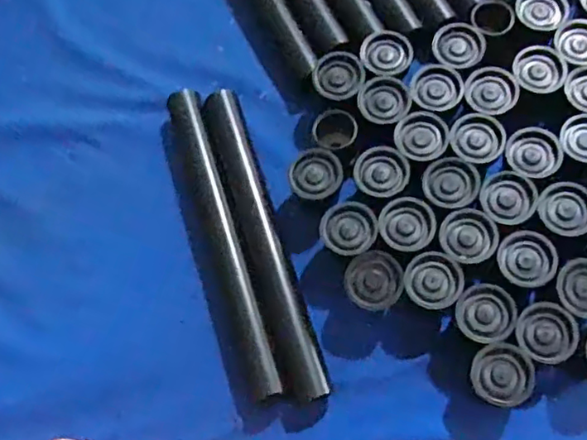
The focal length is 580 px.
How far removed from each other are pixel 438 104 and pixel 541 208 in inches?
3.78

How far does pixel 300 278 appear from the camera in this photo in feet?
1.272

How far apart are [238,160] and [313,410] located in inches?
6.84

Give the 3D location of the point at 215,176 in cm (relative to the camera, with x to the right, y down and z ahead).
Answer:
(-5.1, -2.8, 39.7)

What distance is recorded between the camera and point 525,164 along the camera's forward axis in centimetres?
36.4

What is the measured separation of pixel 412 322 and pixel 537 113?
0.158 m

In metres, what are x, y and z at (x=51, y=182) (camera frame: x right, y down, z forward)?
(-0.176, -0.026, 0.441)

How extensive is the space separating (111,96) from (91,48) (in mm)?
47

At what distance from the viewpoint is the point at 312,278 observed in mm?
384

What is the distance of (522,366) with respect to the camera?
12.61 inches

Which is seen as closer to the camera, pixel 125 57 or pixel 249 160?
pixel 249 160

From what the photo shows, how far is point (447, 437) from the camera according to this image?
1.116 feet

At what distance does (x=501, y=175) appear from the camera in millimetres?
363

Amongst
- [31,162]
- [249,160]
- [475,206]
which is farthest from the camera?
[31,162]

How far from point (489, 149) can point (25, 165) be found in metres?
0.331

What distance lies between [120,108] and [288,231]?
0.169 metres

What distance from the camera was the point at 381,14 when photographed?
1.406 feet

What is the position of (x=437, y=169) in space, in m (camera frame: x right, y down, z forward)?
(0.093, -0.032, 0.370)

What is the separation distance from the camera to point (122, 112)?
0.458 m

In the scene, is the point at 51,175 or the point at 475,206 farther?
the point at 51,175

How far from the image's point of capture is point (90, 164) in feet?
1.464

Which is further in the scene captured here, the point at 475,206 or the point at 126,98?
the point at 126,98

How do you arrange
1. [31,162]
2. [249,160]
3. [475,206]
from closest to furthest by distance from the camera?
1. [475,206]
2. [249,160]
3. [31,162]
